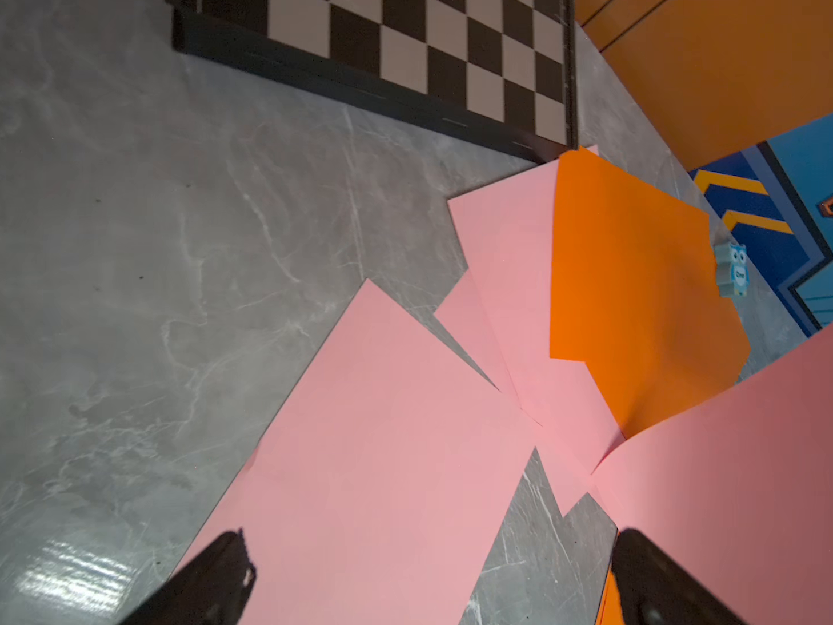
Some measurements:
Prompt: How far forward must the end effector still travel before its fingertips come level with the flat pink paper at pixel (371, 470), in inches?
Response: 5.7 in

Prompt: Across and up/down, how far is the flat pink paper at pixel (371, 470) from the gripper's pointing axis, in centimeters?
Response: left: 4.5 cm, down: 12.2 cm

